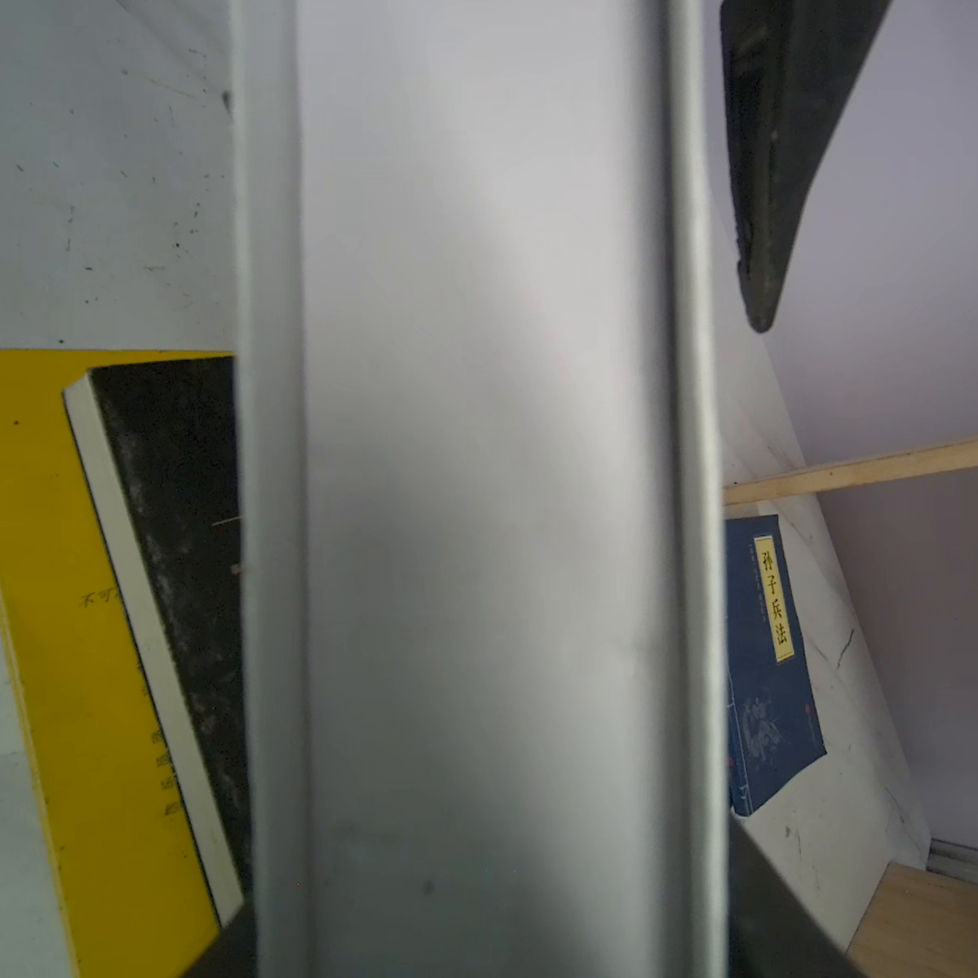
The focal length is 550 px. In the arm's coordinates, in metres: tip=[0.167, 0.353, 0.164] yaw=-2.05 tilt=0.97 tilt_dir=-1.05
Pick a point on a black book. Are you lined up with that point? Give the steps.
Black book: pixel (169, 542)
Where the gripper would land, going straight down: (254, 716)
Error right in the picture: about -0.042 m
Error up in the picture: about 0.051 m
Picture right, in the arm's axes = (cos(yaw), sin(yaw)) = (cos(-2.05), sin(-2.05)) = (-0.461, -0.887)
Picture up, in the arm's axes = (-sin(yaw), cos(yaw)) = (0.887, -0.461)
Move = error right * picture right + error up * picture up = -0.042 * (-0.461, -0.887) + 0.051 * (0.887, -0.461) = (0.065, 0.014) m
Target = tip + move = (0.167, 0.353) + (0.065, 0.014) = (0.232, 0.367) m
Length of the move = sqrt(0.065^2 + 0.014^2) = 0.066 m
Lined up (within 0.02 m)? 0.066 >= 0.02, so no
